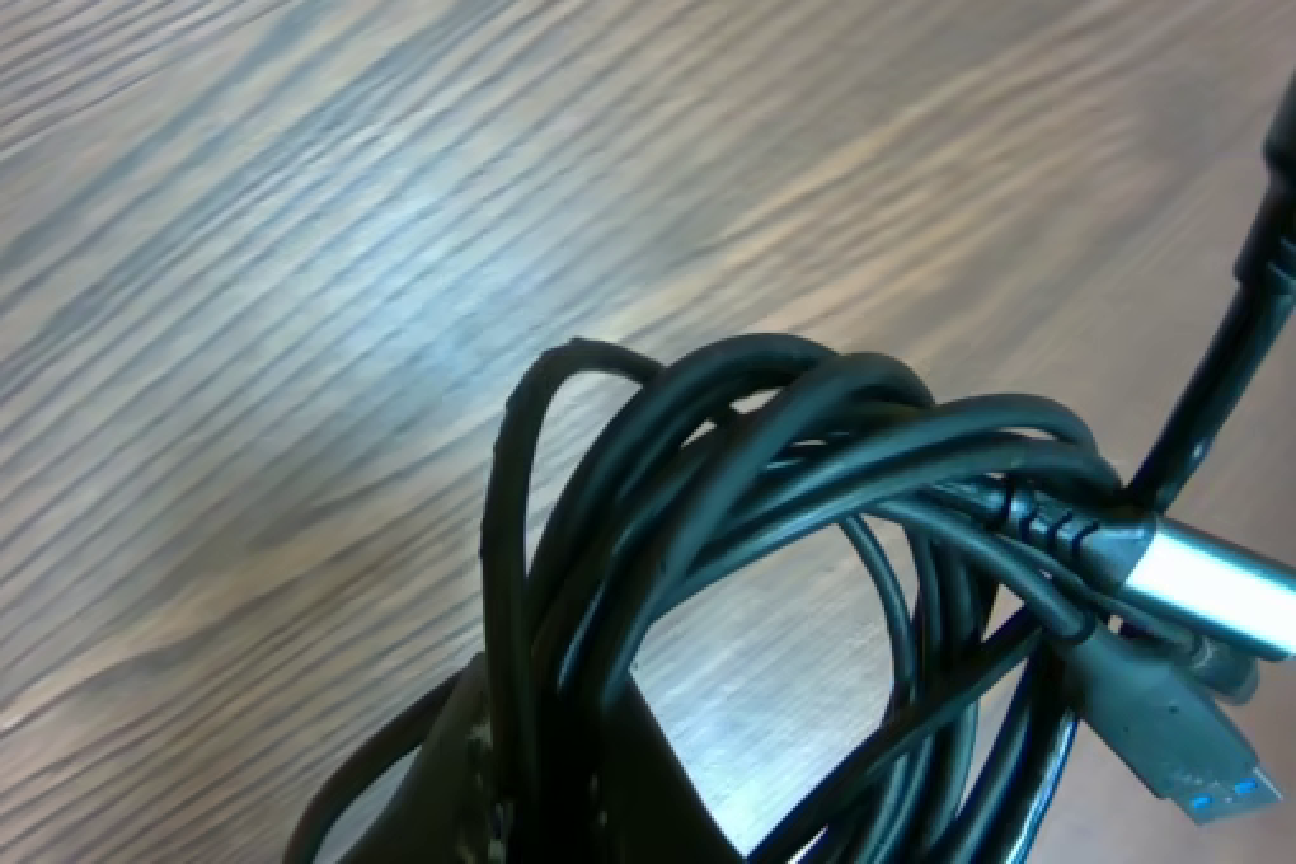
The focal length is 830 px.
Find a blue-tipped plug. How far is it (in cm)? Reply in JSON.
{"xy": [1208, 761], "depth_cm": 10.9}
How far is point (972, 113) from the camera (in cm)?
27.8
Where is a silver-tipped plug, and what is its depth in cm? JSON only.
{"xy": [1251, 595], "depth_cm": 9.4}
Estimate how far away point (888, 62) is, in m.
0.272
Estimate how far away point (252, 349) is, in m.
0.226
